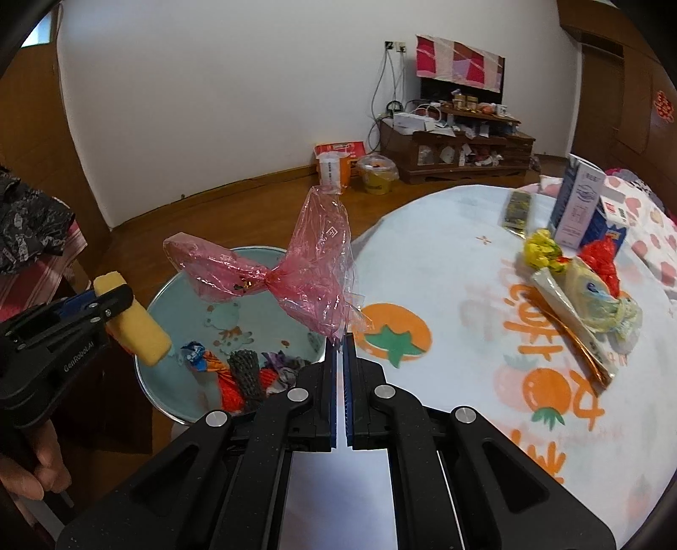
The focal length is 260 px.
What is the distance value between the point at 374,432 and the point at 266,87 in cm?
198.6

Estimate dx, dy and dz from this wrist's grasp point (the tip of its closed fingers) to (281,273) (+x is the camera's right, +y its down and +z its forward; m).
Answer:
(-0.030, -0.039, 0.014)

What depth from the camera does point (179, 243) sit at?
133mm

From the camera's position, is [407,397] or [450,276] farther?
[450,276]

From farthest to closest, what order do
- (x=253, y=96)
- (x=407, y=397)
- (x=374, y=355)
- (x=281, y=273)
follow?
(x=253, y=96) → (x=374, y=355) → (x=281, y=273) → (x=407, y=397)

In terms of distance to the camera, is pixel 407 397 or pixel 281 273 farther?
pixel 281 273

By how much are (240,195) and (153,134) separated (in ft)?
2.91

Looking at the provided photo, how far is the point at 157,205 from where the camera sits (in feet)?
5.71

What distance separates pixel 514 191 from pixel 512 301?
9.92 inches

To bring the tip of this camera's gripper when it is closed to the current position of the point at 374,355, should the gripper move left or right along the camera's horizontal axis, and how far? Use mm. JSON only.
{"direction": "right", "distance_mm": 29}

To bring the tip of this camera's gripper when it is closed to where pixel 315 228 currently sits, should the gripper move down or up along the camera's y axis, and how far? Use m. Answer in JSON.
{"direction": "up", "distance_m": 0.065}

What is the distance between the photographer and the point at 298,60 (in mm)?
1330

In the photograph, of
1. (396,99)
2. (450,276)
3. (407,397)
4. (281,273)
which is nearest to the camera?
(407,397)

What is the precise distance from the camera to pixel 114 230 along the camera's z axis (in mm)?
1693

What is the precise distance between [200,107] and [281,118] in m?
0.61

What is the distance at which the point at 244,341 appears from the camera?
1.343ft

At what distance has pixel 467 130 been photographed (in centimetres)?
154.9

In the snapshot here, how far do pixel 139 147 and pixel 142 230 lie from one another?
0.67 meters

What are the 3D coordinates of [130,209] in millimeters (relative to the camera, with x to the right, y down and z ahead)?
(-1719, -579, 1658)

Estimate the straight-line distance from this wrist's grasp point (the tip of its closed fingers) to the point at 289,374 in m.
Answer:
0.27

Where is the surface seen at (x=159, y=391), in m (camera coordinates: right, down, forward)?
(-0.174, 0.113, 0.199)

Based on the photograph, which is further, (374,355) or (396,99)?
(396,99)

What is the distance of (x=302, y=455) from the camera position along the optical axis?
0.481 feet

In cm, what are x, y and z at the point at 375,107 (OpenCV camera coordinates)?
(32.1, -132.0, 169.3)

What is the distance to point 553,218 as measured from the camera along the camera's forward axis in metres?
0.28

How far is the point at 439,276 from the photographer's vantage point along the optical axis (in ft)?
0.80

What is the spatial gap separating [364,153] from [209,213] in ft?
3.87
